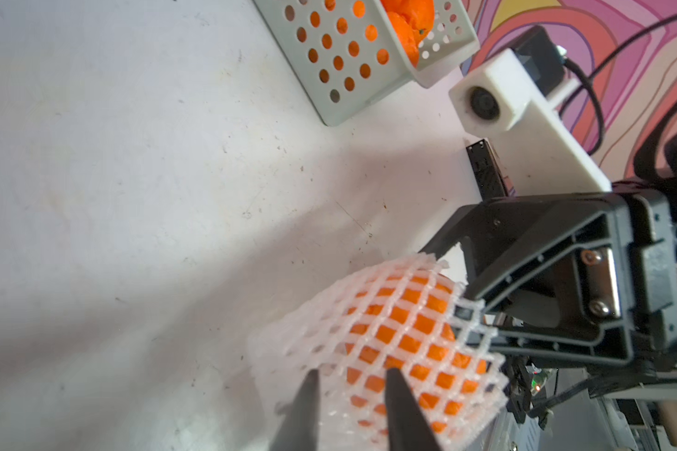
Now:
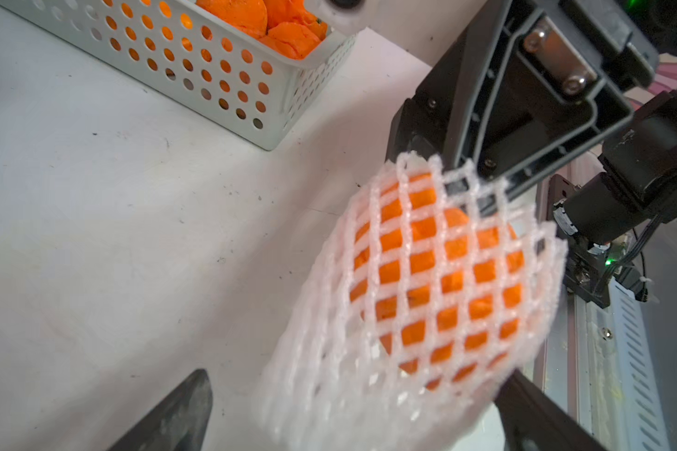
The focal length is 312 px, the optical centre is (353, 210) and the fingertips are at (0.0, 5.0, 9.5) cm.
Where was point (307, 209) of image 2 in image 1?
[339, 206]
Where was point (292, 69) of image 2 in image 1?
[406, 75]
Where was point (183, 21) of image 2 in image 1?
out of view
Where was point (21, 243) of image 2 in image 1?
[50, 74]
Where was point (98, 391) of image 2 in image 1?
[73, 299]
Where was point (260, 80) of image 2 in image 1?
[366, 62]
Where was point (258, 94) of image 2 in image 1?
[356, 72]
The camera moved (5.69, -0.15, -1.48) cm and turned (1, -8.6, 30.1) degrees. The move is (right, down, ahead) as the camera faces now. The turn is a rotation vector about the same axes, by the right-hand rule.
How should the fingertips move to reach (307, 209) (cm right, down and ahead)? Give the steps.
Same point in image 1: (339, 206)
Lens distortion: small
With the camera's turn undone = (339, 206) rotated by (-1, 8.6, -30.1) degrees = (385, 207)
Parallax in x = 385 - 307 = 78 px
Pixels from centre = 385 - 353 = 32 px
Depth = (focal length * move right - pixels from centre * move ahead) / parallax = (312 * 5.69 - 32 * (-1.48)) / 78 = (1775.28 - (-47.36)) / 78 = 1822.64 / 78 = 23.4 cm
Right of the camera = (x - centre x) * depth / focal length = (307 - 353) * 23.4 / 312 = -3.4 cm
Down from the camera = (y - centre y) * depth / focal length = (209 - 210) * 23.4 / 312 = -0.1 cm
From the fingertips = (right, down, depth) - fingertips = (-3.4, -0.1, 23.4) - (0.0, 5.0, 9.5) = (-3.4, -5.1, 13.9) cm
Would the fingertips close on that exact spot? no
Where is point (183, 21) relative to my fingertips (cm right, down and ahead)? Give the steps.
Same point in image 1: out of view, so can't triangulate
Estimated depth ~ 20.4 cm
Right of the camera ~ -11.2 cm
Down from the camera ~ -11.7 cm
From the fingertips = (right, down, depth) - fingertips = (-11.2, -11.7, 20.4) - (0.0, 5.0, 9.5) = (-11.2, -16.7, 10.9) cm
Would the fingertips close on that exact spot? no
